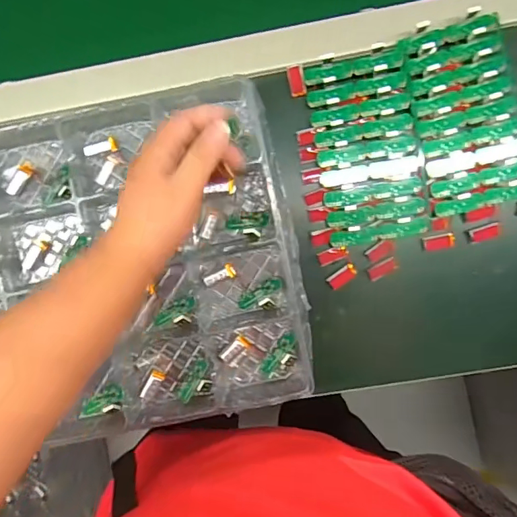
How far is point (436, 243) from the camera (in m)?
0.474
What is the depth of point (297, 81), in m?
0.468
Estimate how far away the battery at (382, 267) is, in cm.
47.5
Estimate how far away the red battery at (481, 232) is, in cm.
47.1
